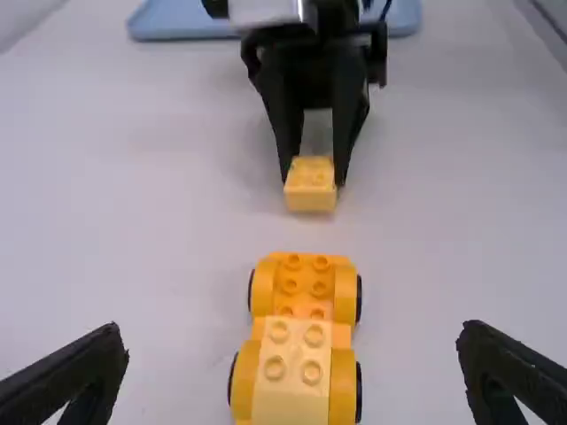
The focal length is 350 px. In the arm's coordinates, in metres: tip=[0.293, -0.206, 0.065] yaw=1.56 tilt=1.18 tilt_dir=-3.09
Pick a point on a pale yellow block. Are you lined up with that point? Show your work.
Pale yellow block: pixel (292, 367)
Where the gripper would land if lowered straight down: (312, 398)
Error right in the picture ≈ -0.008 m
Error up in the picture ≈ 0.013 m
Picture right, in the arm's axes = (cos(yaw), sin(yaw)) = (cos(1.56), sin(1.56)) = (0.011, 1.000)
Picture up, in the arm's axes = (-sin(yaw), cos(yaw)) = (-1.000, 0.011)
Move = error right × picture right + error up × picture up = -0.008 × (0.011, 1.000) + 0.013 × (-1.000, 0.011) = (-0.013, -0.008) m
New position = tip + move = (0.293, -0.206) + (-0.013, -0.008) = (0.280, -0.214) m
Length of the move = √((-0.013)² + (-0.008)²) = 0.015 m
Lined up (within 0.02 m)? 0.015 < 0.02, so yes
